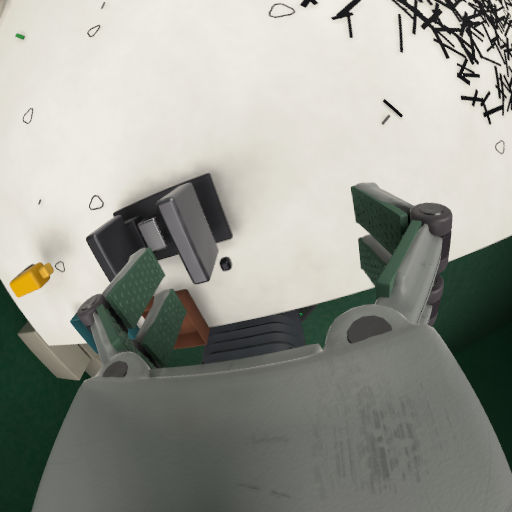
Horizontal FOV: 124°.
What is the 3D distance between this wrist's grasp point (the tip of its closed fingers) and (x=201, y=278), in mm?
209

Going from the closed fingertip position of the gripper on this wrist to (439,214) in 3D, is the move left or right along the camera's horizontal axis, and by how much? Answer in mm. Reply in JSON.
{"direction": "right", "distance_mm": 58}

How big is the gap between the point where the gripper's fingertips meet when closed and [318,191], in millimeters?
337

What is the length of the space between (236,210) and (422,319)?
0.399 metres

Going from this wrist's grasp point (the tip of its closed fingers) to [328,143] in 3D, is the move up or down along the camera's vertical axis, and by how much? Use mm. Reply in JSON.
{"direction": "up", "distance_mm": 202}

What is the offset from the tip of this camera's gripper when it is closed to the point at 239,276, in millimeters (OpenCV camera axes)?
(-37, 44, 383)

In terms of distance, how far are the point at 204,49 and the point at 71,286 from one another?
677 millimetres

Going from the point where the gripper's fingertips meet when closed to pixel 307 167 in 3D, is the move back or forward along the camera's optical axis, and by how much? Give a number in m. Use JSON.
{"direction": "forward", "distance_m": 0.271}

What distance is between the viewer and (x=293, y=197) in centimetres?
42.8

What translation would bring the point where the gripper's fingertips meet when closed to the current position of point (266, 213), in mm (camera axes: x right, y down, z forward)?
(19, -81, 314)

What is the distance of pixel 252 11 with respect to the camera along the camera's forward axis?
25.5 cm

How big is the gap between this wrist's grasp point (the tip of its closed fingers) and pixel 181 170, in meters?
0.345

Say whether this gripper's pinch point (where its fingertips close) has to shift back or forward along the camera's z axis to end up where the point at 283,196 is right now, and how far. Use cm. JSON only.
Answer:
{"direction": "forward", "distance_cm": 29.8}

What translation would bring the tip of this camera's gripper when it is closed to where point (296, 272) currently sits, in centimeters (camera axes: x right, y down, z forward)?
(8.6, 3.5, 37.7)

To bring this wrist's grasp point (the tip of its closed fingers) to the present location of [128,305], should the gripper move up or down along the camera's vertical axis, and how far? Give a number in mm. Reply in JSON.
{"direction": "down", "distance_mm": 22}

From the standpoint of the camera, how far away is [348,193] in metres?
0.421

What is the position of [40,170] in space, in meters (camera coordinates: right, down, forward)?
(-0.522, -0.207, 0.378)

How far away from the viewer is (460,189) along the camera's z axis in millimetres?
399

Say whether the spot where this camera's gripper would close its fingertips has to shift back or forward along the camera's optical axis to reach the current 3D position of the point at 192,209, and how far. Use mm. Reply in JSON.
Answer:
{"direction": "forward", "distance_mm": 194}

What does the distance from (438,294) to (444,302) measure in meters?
2.167
